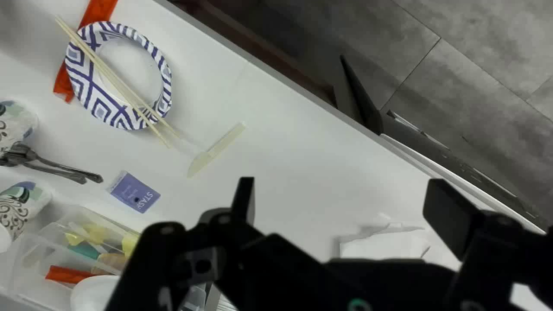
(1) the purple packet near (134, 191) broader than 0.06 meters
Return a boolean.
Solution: True
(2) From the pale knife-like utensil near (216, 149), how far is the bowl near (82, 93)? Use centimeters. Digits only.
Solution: 20.8
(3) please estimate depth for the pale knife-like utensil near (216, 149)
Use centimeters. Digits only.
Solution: 52.6
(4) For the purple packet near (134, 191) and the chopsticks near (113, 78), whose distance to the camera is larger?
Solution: purple packet
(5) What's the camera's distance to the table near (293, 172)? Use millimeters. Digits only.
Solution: 538
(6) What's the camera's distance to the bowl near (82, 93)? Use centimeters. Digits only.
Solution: 45.7
